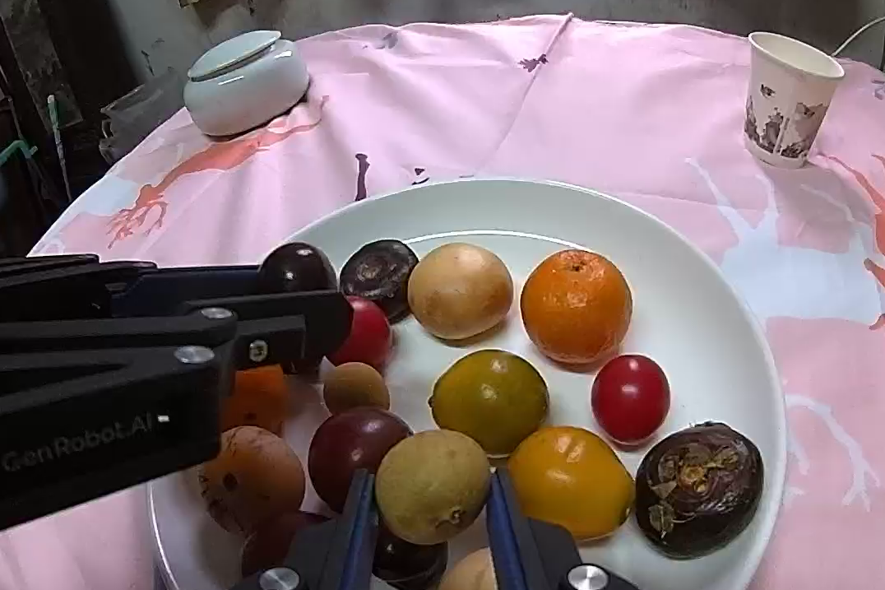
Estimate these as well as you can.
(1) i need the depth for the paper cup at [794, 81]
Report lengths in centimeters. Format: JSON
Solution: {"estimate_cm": 22.1}
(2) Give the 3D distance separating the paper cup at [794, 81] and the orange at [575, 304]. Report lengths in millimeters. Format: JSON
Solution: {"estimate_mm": 234}
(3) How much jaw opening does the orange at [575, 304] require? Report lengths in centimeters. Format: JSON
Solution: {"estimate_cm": 4.5}
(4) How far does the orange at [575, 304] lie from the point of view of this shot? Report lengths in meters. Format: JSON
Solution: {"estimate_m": 0.187}
